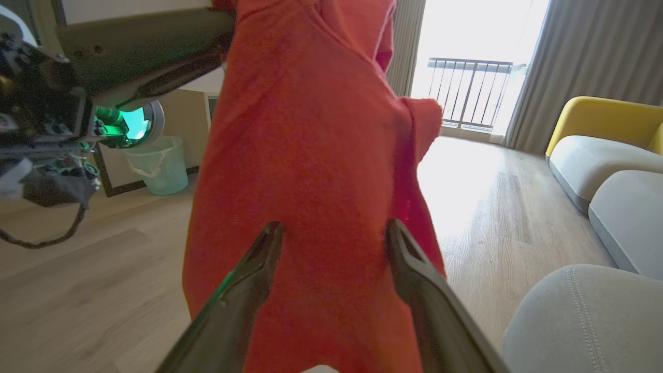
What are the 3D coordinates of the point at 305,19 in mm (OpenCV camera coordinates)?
(-10, -68, 104)

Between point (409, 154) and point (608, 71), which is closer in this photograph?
point (409, 154)

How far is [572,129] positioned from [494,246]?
1908 mm

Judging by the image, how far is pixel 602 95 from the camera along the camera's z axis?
2527mm

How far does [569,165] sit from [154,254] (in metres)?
2.42

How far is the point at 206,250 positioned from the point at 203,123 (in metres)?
1.31

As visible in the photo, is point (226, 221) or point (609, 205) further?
point (609, 205)

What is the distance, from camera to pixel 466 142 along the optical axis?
3075mm

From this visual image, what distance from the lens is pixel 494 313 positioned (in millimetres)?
755

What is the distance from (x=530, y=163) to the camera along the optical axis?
7.844 ft

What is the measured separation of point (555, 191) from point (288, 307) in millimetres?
2263

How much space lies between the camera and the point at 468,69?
3.20 meters

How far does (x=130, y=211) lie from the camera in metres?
1.11

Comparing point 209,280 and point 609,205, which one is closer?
point 209,280

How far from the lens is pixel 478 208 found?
4.628 ft

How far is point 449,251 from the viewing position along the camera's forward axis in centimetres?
102.2

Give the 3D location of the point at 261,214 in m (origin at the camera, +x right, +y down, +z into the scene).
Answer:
(-0.029, 0.012, 0.107)

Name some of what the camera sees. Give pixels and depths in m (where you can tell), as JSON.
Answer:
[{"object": "fabric", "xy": [310, 182]}, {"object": "pale bin", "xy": [158, 166], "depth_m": 1.255}]
